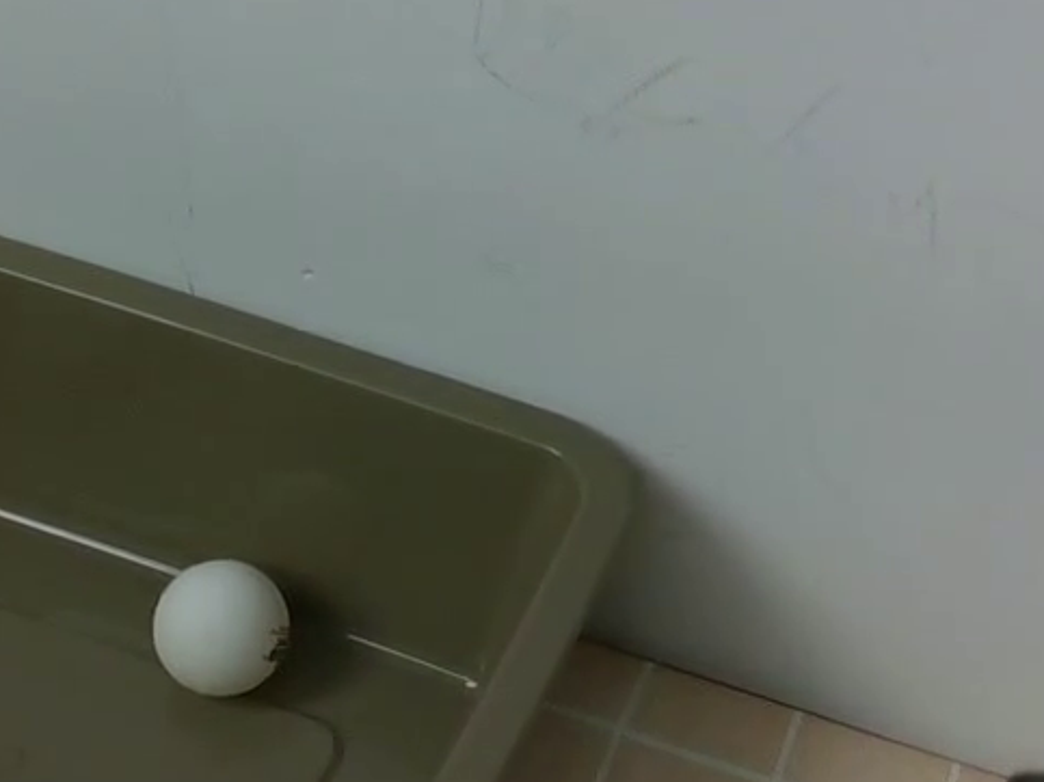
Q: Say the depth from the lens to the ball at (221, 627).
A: 56.6 centimeters
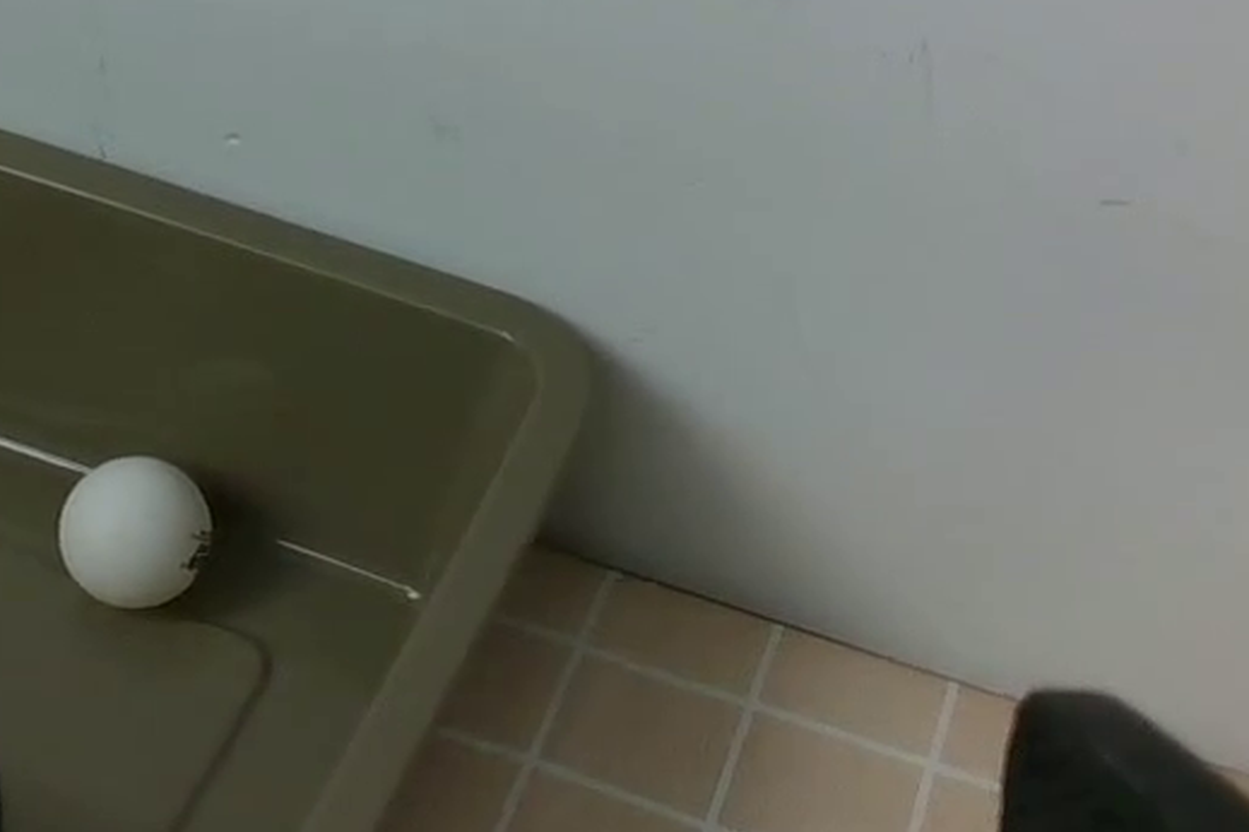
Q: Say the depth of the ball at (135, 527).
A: 56.6 centimeters
